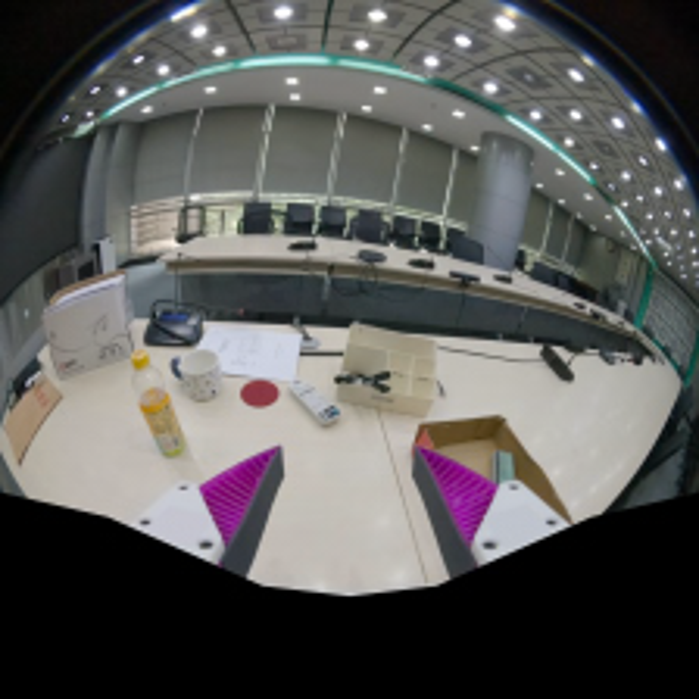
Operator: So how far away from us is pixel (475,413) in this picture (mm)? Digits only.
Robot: 632
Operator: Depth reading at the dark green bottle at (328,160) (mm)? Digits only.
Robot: not in this picture
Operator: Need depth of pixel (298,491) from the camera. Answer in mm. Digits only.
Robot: 405
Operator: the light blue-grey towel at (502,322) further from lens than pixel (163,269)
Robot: can't see any light blue-grey towel
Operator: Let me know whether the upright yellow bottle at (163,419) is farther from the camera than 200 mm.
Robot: yes
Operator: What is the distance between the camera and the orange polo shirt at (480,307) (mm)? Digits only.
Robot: not in the image
